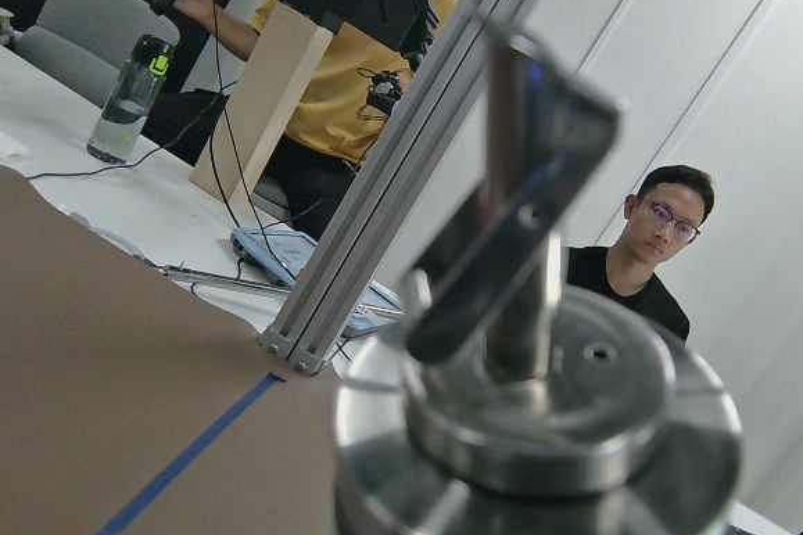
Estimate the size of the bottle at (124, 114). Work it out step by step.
True size ≈ 23.6 cm
Edge pixels: (104, 159), (159, 38)
Apparent size = √((159 - 104)² + (159 - 38)²) = 133 px
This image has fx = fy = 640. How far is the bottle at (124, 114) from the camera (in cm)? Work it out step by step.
Depth = focal length × true size / apparent size = 640 × 23.6 / 133 = 113.6 cm
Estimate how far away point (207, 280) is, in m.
0.910
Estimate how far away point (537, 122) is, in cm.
12.7
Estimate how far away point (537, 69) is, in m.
0.124
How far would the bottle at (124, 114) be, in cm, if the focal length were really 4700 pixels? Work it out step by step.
Depth = focal length × true size / apparent size = 4700 × 23.6 / 133 = 834.0 cm
